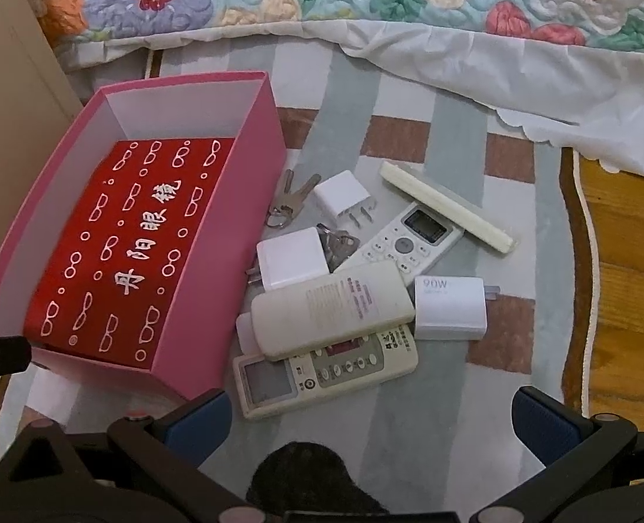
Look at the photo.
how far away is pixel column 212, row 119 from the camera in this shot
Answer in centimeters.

42.8 centimeters.

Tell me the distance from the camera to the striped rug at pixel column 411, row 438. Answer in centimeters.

31.6 centimeters.

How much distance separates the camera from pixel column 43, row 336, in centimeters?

34.4 centimeters.

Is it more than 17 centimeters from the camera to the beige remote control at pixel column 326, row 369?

Yes.

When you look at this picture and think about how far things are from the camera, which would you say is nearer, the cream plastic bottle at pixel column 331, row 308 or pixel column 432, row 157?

The cream plastic bottle at pixel column 331, row 308.

